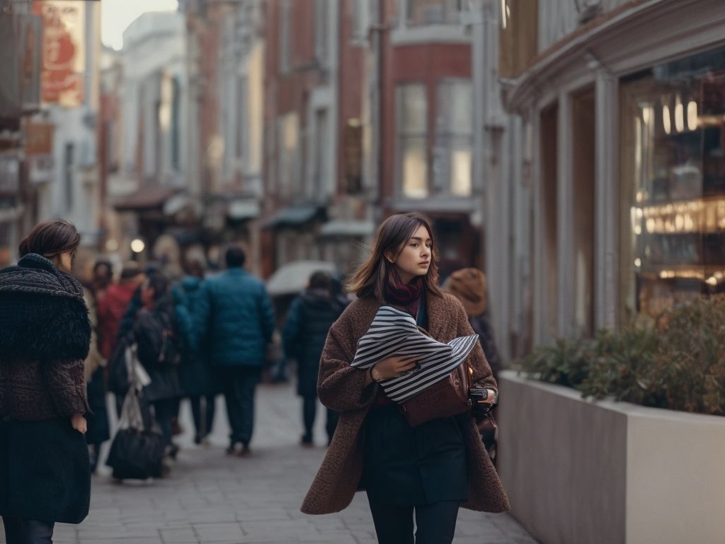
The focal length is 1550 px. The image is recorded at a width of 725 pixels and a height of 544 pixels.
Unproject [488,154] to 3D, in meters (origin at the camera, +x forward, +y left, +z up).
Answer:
(20.23, -1.64, 1.53)

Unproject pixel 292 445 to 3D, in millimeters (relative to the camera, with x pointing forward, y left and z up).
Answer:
(15342, 689, -1716)

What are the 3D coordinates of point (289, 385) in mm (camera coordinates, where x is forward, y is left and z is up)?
(25858, 1208, -1891)

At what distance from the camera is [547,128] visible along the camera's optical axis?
1318 centimetres

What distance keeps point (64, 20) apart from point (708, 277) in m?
13.8

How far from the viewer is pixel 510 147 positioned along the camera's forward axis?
18.3 meters

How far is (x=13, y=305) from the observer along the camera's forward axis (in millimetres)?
6577

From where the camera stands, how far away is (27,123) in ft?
72.2

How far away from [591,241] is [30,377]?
631 centimetres

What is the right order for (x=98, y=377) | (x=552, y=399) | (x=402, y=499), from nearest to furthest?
(x=402, y=499)
(x=552, y=399)
(x=98, y=377)

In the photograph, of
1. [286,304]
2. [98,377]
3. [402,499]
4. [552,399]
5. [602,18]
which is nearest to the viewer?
[402,499]

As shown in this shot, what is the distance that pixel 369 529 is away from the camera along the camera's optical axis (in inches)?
376

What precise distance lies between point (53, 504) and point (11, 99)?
6.75 metres

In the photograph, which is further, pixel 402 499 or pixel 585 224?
pixel 585 224

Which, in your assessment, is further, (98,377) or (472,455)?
(98,377)

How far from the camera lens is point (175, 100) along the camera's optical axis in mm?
50249

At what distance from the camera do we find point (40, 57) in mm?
14825

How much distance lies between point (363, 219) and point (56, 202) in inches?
1301

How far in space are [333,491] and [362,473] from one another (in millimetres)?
158

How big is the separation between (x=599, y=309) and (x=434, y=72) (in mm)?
18881

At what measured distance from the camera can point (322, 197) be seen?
34.0m

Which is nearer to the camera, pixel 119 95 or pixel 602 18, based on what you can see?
pixel 602 18

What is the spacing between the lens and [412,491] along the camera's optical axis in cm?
594
